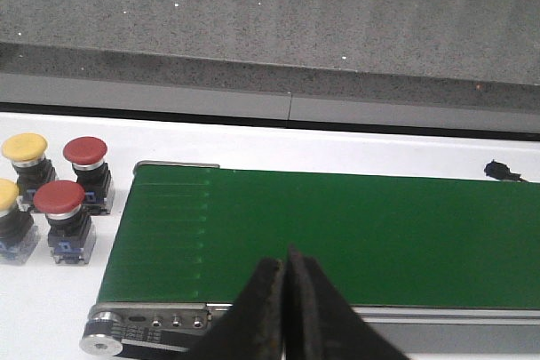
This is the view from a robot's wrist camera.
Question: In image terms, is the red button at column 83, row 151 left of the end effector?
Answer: Yep

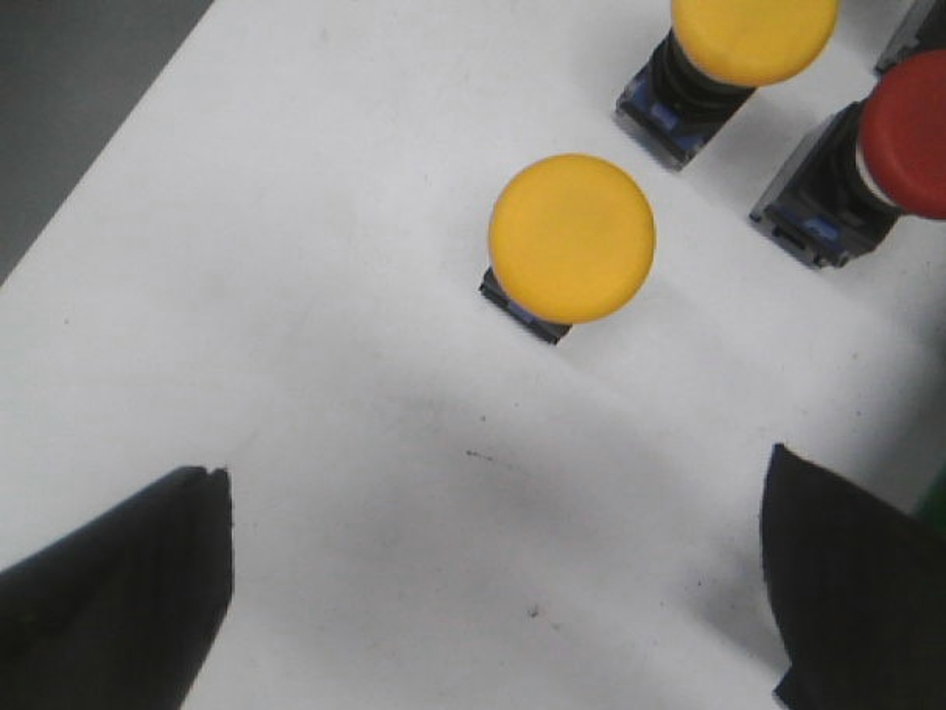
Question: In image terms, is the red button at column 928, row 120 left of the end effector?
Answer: Nope

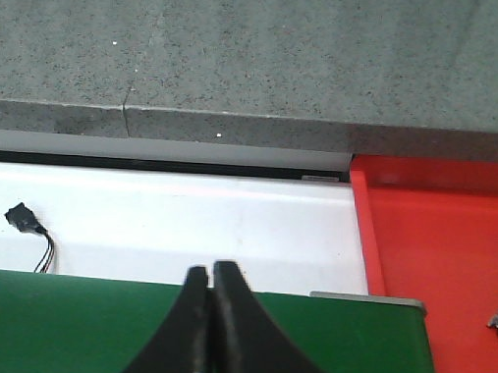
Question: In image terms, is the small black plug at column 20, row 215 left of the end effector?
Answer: Yep

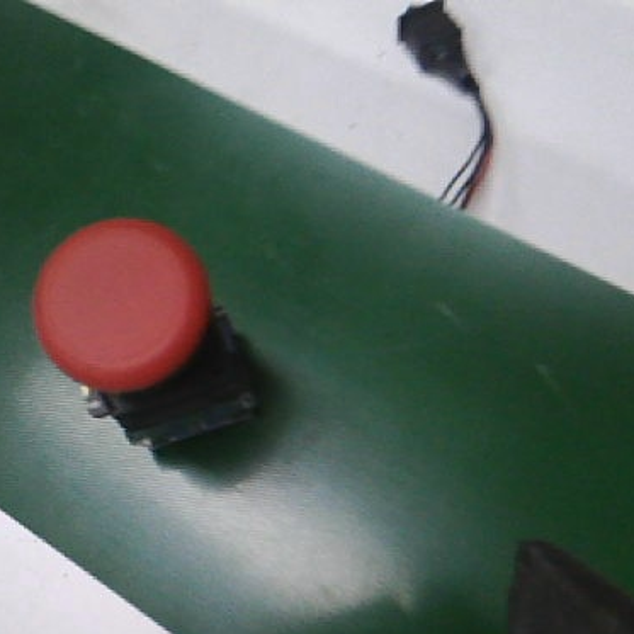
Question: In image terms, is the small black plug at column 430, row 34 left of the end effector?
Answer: Nope

